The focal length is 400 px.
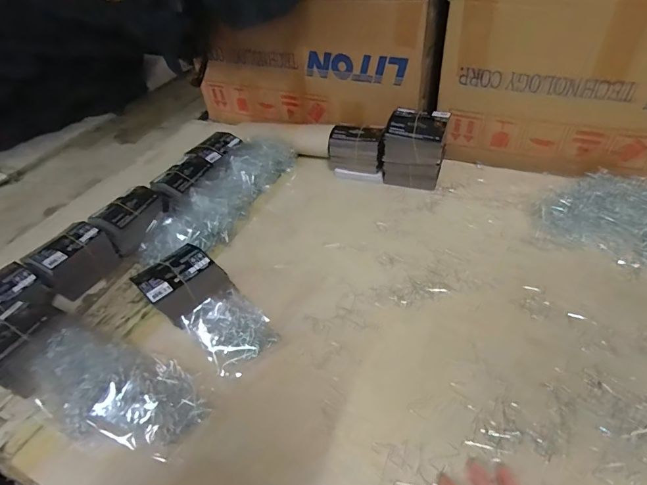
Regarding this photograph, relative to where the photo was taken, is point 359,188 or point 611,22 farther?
point 359,188

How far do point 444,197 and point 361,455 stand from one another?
1.571 ft

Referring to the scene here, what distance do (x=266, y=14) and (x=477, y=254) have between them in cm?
58.6

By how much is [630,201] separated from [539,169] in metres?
0.177

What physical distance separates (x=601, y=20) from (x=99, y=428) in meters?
0.864

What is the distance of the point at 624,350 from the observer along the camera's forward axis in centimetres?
49.7

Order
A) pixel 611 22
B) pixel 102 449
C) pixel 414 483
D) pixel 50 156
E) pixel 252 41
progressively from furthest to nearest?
pixel 50 156 > pixel 252 41 > pixel 611 22 > pixel 102 449 > pixel 414 483

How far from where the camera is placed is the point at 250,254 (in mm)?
663

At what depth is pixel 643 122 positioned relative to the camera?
661 millimetres

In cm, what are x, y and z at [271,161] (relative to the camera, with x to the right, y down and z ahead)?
(-10.2, -15.9, 79.1)

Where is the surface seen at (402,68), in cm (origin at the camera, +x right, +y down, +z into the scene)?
(15.0, -33.2, 76.4)

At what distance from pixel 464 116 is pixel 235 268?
0.525m

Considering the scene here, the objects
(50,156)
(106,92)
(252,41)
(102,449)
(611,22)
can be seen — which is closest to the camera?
(102,449)

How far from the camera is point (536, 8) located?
0.619 m

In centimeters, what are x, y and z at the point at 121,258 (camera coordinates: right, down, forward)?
(-33.5, 2.7, 66.2)

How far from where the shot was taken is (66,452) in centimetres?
44.9

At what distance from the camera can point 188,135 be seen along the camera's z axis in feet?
3.276

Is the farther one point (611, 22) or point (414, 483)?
point (611, 22)

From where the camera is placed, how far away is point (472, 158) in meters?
0.832

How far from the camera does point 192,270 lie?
21.78 inches

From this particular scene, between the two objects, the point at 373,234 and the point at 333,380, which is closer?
the point at 333,380

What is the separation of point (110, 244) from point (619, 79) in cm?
85.2

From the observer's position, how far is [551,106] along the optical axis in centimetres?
69.9
